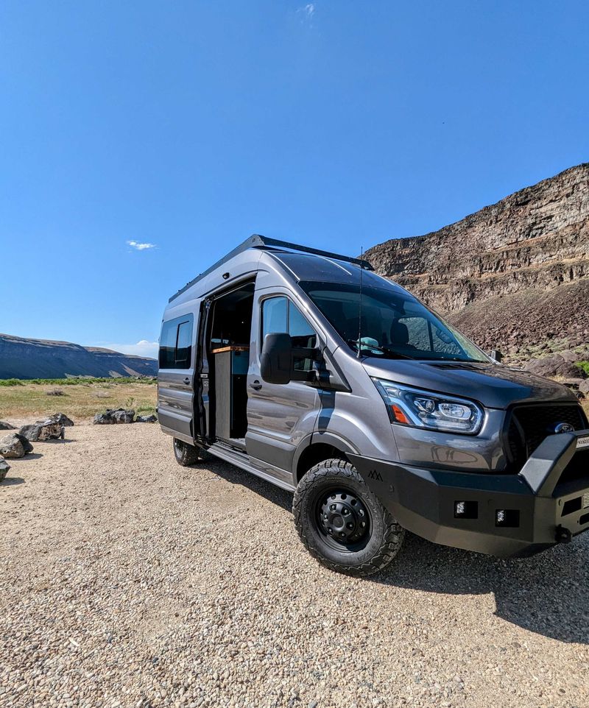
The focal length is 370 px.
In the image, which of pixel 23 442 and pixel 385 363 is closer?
pixel 385 363

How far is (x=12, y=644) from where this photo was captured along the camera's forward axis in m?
2.17

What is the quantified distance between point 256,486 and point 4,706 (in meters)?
3.38

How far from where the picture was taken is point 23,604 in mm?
2551

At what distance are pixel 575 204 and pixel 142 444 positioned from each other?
75212 millimetres

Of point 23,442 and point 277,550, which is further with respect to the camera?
point 23,442

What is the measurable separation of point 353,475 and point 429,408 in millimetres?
776

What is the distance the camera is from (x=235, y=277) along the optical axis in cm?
462

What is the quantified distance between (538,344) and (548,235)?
3053cm

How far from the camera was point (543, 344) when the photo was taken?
4156 centimetres

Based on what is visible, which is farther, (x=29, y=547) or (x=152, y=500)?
(x=152, y=500)

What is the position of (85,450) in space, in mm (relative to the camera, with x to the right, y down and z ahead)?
(-4228, 1961, 7484)

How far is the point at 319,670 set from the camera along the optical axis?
1987 millimetres

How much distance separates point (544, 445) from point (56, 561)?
3836 mm

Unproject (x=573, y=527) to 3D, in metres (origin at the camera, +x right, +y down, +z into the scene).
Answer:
(1.73, 1.08, 2.30)

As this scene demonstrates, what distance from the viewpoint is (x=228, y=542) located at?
3.43m

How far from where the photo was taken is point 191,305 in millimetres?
5848

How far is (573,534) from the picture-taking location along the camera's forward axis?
228cm

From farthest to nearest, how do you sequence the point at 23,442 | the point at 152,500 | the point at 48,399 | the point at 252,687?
1. the point at 48,399
2. the point at 23,442
3. the point at 152,500
4. the point at 252,687

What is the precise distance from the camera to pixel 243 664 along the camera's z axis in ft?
6.62

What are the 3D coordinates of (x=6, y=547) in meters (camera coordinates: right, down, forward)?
(-2.64, 1.78, 3.39)

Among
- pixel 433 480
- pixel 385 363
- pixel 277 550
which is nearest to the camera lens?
pixel 433 480

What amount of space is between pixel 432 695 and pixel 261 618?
105cm
